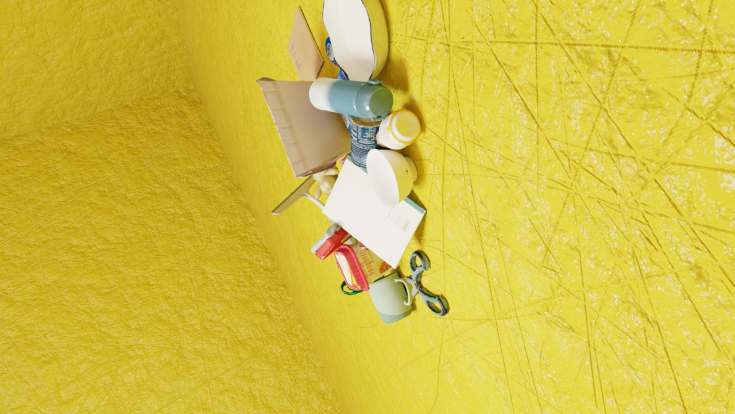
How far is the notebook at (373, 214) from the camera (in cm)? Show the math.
Edges: (332, 188), (411, 239)
Real span parallel to the image plane ≈ 19.2 cm
Span in pixels = √((411 − 332)² + (239 − 188)²) = 94 px
Focal length ≈ 530 px
Depth = focal length × real span / span in pixels = 530 × 19.2 / 94 = 108.3 cm
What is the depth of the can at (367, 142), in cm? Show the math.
Edges: (366, 118), (363, 168)
Real span parallel to the image plane ≈ 9.9 cm
Span in pixels = √((366 − 363)² + (168 − 118)²) = 50 px
Depth = focal length × real span / span in pixels = 530 × 9.9 / 50 = 104.9 cm
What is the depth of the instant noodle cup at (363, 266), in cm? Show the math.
Edges: (338, 247), (368, 288)
Real span parallel to the image plane ≈ 12.1 cm
Span in pixels = √((368 − 338)² + (288 − 247)²) = 51 px
Depth = focal length × real span / span in pixels = 530 × 12.1 / 51 = 125.7 cm
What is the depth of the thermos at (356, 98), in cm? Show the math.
Edges: (308, 92), (392, 104)
Real span parallel to the image plane ≈ 15.5 cm
Span in pixels = √((392 − 308)² + (104 − 92)²) = 85 px
Depth = focal length × real span / span in pixels = 530 × 15.5 / 85 = 96.6 cm
